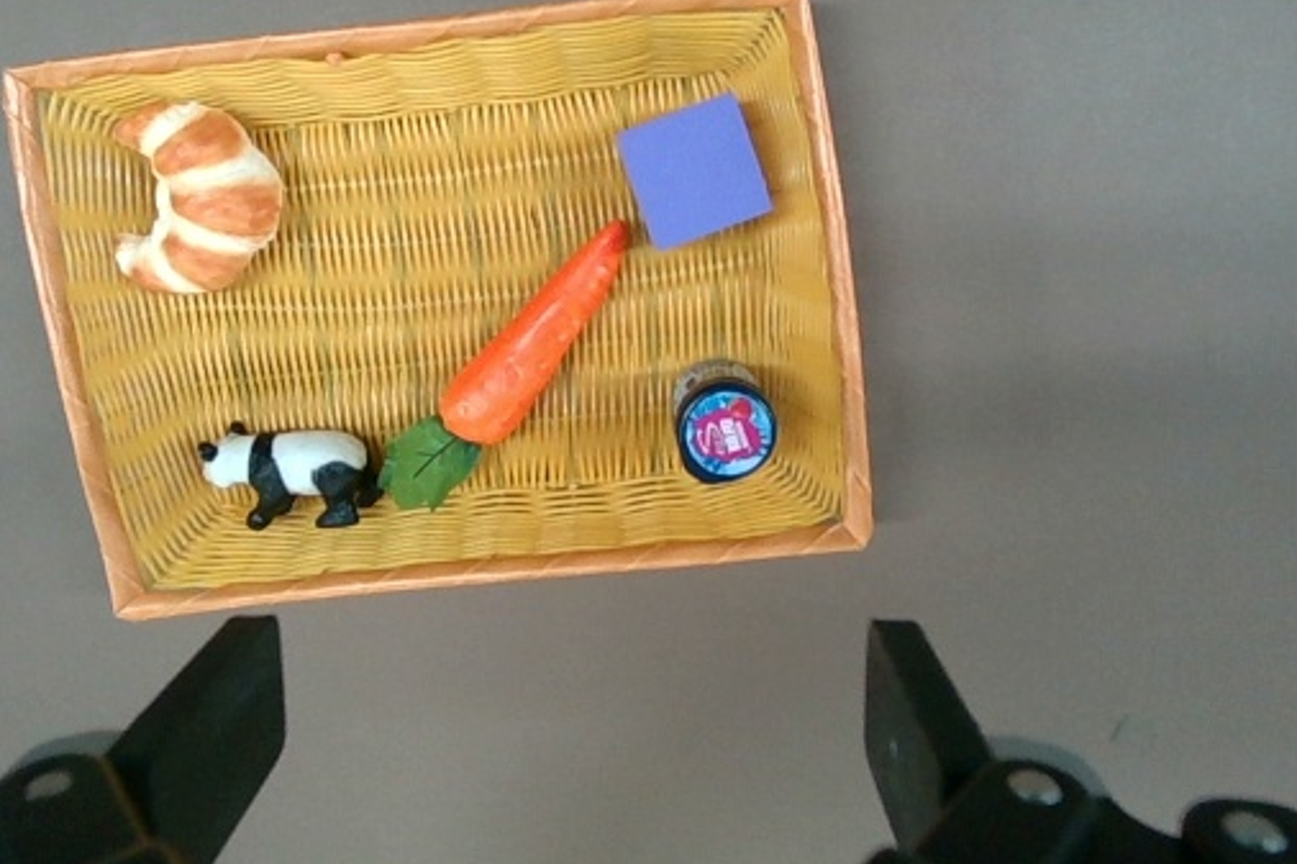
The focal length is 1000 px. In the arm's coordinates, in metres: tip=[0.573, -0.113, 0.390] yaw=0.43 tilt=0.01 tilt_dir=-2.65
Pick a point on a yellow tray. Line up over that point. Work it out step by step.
Yellow tray: pixel (442, 149)
Going straight down, the gripper lands at: (622, 355)
Error right in the picture ≈ -0.095 m
Error up in the picture ≈ 0.114 m
Picture right, in the arm's axes = (cos(yaw), sin(yaw)) = (cos(0.43), sin(0.43)) = (0.909, 0.417)
Picture up, in the arm's axes = (-sin(yaw), cos(yaw)) = (-0.417, 0.909)
Move = error right * picture right + error up * picture up = -0.095 * (0.909, 0.417) + 0.114 * (-0.417, 0.909) = (-0.134, 0.064) m
Goal = tip + move = (0.573, -0.113) + (-0.134, 0.064) = (0.439, -0.049) m
Distance to move = sqrt((-0.134)^2 + 0.064^2) = 0.148 m
Lined up before the move (within 0.02 m)? 0.148 >= 0.02, so no
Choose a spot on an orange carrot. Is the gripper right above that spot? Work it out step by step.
Orange carrot: pixel (501, 383)
Going straight down, the gripper lands at: (622, 355)
Error right in the picture ≈ -0.062 m
Error up in the picture ≈ -0.009 m
Picture right, in the arm's axes = (cos(yaw), sin(yaw)) = (cos(0.43), sin(0.43)) = (0.909, 0.417)
Picture up, in the arm's axes = (-sin(yaw), cos(yaw)) = (-0.417, 0.909)
Move = error right * picture right + error up * picture up = -0.062 * (0.909, 0.417) + (-0.009) * (-0.417, 0.909) = (-0.053, -0.034) m
Goal = tip + move = (0.573, -0.113) + (-0.053, -0.034) = (0.520, -0.147) m
Distance to move = sqrt((-0.053)^2 + (-0.034)^2) = 0.063 m
Lined up (within 0.02 m)? 0.063 >= 0.02, so no
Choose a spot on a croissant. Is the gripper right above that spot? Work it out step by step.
Croissant: pixel (214, 178)
Going straight down, the gripper lands at: (622, 355)
Error right in the picture ≈ -0.201 m
Error up in the picture ≈ 0.100 m
Picture right, in the arm's axes = (cos(yaw), sin(yaw)) = (cos(0.43), sin(0.43)) = (0.909, 0.417)
Picture up, in the arm's axes = (-sin(yaw), cos(yaw)) = (-0.417, 0.909)
Move = error right * picture right + error up * picture up = -0.201 * (0.909, 0.417) + 0.100 * (-0.417, 0.909) = (-0.224, 0.007) m
Goal = tip + move = (0.573, -0.113) + (-0.224, 0.007) = (0.349, -0.106) m
Distance to move = sqrt((-0.224)^2 + 0.007^2) = 0.224 m
Lined up (within 0.02 m)? 0.224 >= 0.02, so no
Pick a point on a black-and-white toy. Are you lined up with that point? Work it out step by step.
Black-and-white toy: pixel (296, 465)
Going straight down, the gripper lands at: (622, 355)
Error right in the picture ≈ -0.175 m
Error up in the picture ≈ -0.052 m
Picture right, in the arm's axes = (cos(yaw), sin(yaw)) = (cos(0.43), sin(0.43)) = (0.909, 0.417)
Picture up, in the arm's axes = (-sin(yaw), cos(yaw)) = (-0.417, 0.909)
Move = error right * picture right + error up * picture up = -0.175 * (0.909, 0.417) + (-0.052) * (-0.417, 0.909) = (-0.137, -0.120) m
Goal = tip + move = (0.573, -0.113) + (-0.137, -0.120) = (0.436, -0.233) m
Distance to move = sqrt((-0.137)^2 + (-0.120)^2) = 0.182 m
Lined up (within 0.02 m)? 0.182 >= 0.02, so no
